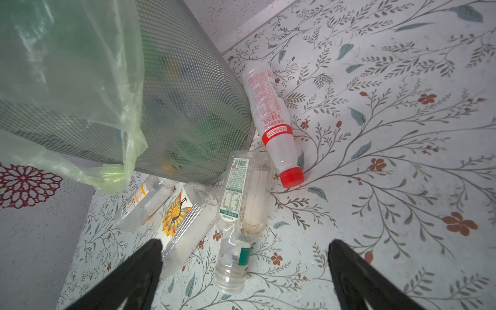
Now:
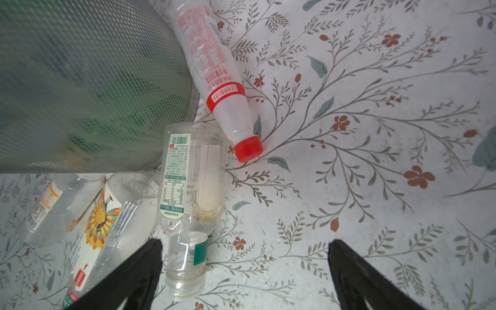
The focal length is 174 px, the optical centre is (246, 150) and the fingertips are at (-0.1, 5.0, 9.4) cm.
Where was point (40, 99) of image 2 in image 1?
[160, 123]
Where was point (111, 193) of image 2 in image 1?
[186, 195]
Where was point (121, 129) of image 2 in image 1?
[203, 150]
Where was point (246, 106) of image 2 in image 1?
[292, 142]
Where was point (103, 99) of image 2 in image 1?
[196, 128]
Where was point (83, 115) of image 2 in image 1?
[182, 137]
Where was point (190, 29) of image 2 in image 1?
[256, 86]
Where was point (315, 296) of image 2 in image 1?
out of view
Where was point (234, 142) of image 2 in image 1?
[280, 170]
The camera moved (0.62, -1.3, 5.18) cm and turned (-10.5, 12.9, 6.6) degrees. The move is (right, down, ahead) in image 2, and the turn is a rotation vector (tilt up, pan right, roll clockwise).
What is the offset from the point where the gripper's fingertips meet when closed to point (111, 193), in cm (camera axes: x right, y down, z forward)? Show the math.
In image 1: (186, 195)
Lens distortion: small
Corrected for the turn = (186, 195) rotated by (10.5, -12.9, -6.6) degrees = (145, 174)
Disparity in x = 145 - 111 = 34 px
Pixels from centre = 145 - 246 = -101 px
Depth = (focal length * move right - pixels from centre * move ahead) / disparity = (174 * 0.62 - (-101) * 5.18) / 34 = (107.88 - (-523.18)) / 34 = 631.06 / 34 = 18.6 cm
Right of the camera ~ -14.4 cm
Down from the camera ~ 4.3 cm
Offset = (right, down, depth) - fingertips = (-14.4, 4.3, 18.6) - (-0.1, 5.0, 9.4) = (-14.3, -0.7, 9.2) cm
Would closing now pinch that exact spot? no
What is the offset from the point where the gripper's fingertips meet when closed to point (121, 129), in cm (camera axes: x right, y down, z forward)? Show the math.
In image 1: (203, 150)
Lens distortion: small
Corrected for the turn = (203, 150) rotated by (10.5, -12.9, -6.6) degrees = (155, 124)
Disparity in x = 155 - 121 = 34 px
Pixels from centre = 155 - 246 = -91 px
Depth = (focal length * move right - pixels from centre * move ahead) / disparity = (174 * 0.62 - (-91) * 5.18) / 34 = (107.88 - (-471.38)) / 34 = 579.26 / 34 = 17.0 cm
Right of the camera = (x - centre x) * depth / focal length = (121 - 246) * 17.0 / 174 = -12.2 cm
Down from the camera = (y - centre y) * depth / focal length = (129 - 150) * 17.0 / 174 = -2.1 cm
Offset = (right, down, depth) - fingertips = (-12.2, -2.1, 17.0) - (-0.1, 5.0, 9.4) = (-12.1, -7.1, 7.6) cm
Would closing now pinch that exact spot? no
